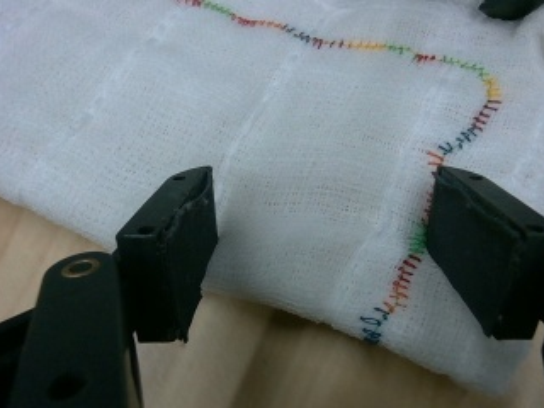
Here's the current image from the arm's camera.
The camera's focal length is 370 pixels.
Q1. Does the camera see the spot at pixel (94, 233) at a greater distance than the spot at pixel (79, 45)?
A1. no

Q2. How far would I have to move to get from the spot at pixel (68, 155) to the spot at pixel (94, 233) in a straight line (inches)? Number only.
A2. 1.2

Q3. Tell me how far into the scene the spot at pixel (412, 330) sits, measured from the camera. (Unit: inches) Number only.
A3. 3.4

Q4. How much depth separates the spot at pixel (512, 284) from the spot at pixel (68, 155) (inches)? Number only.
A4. 2.1

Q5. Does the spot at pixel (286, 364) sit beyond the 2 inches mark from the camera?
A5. yes

